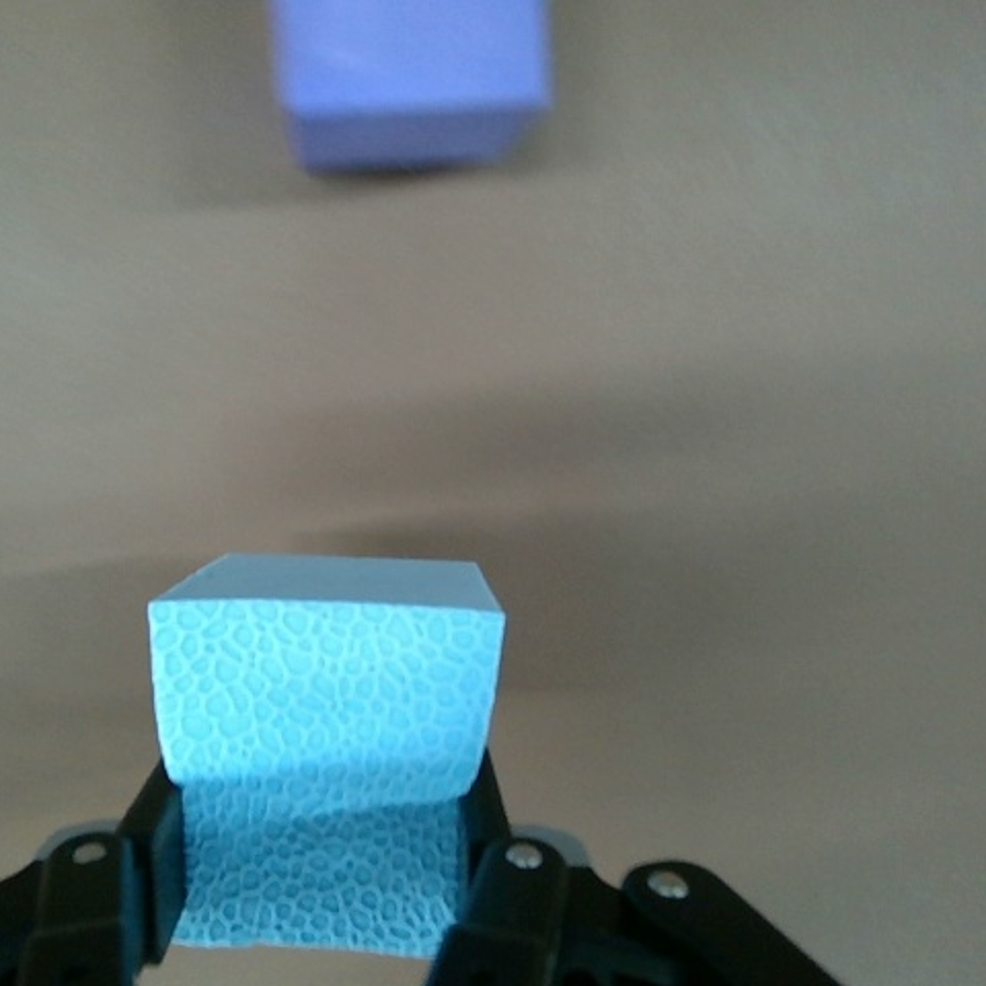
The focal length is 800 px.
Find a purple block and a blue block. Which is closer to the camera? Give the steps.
Purple block: pixel (413, 81), depth ≈ 17.7 cm
Blue block: pixel (325, 689), depth ≈ 13.3 cm
Compare the depths: 13.3 < 17.7
Answer: blue block
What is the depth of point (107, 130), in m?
0.228
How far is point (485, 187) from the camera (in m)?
0.240
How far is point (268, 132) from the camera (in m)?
0.231
